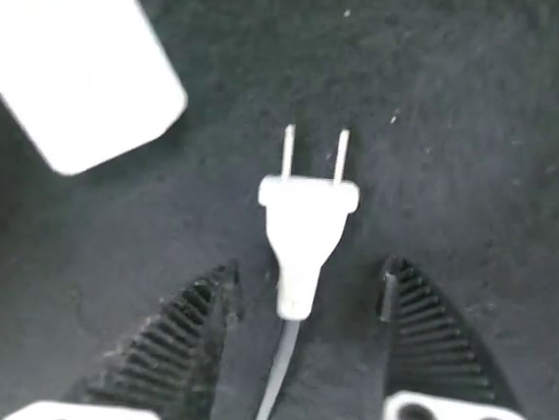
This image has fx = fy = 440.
### Is the spot at pixel <555, 220> or is the white socket at <70, 71> the farther one from the camera?
The more distant is the spot at pixel <555, 220>.

### The spot at pixel <533, 75> or the spot at pixel <483, 253>, which one's closer?
It's the spot at pixel <533, 75>.

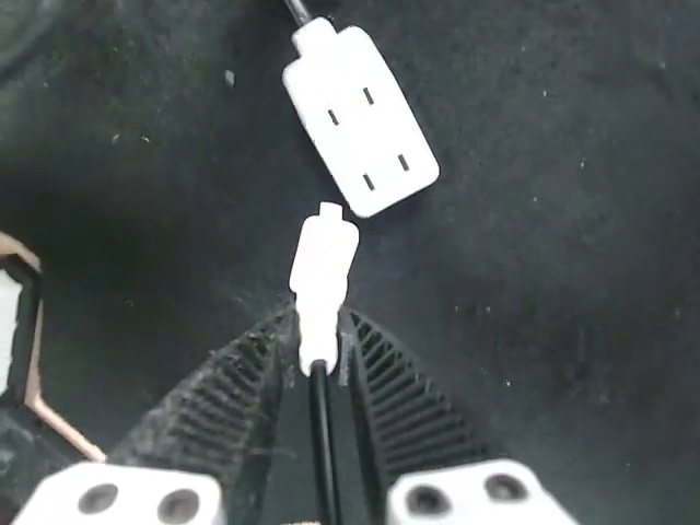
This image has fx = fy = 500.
### Is the white two-socket outlet block at <361, 121> or is the white two-prong plug at <324, 263> the farther one from the camera?
The more distant is the white two-socket outlet block.

### The spot at pixel <275, 372> or the spot at pixel <421, 238>, which one's closer?
It's the spot at pixel <275, 372>.

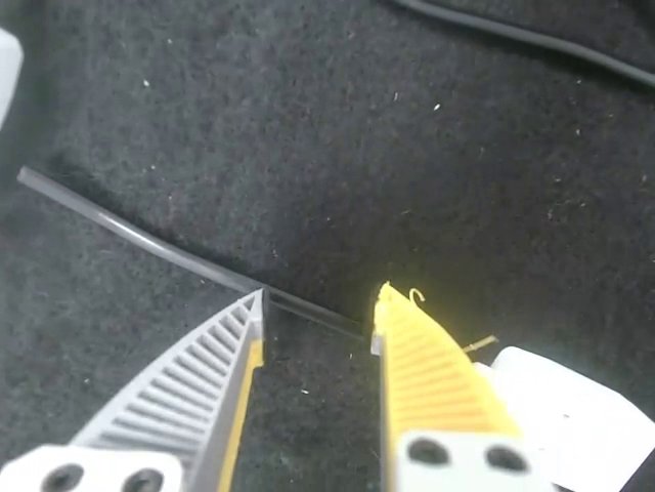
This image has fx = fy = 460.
### Is the spot at pixel <70, 132> or is the spot at pixel <440, 343> the farther one from the camera?
The more distant is the spot at pixel <70, 132>.

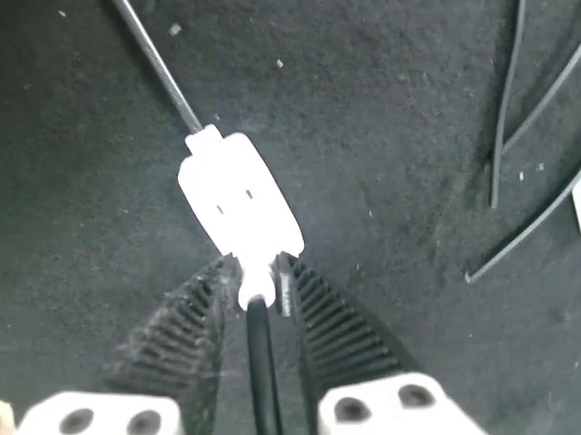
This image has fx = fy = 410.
### Is the socket at <237, 200> or is the spot at pixel <521, 200> the farther one from the camera?
The more distant is the spot at pixel <521, 200>.

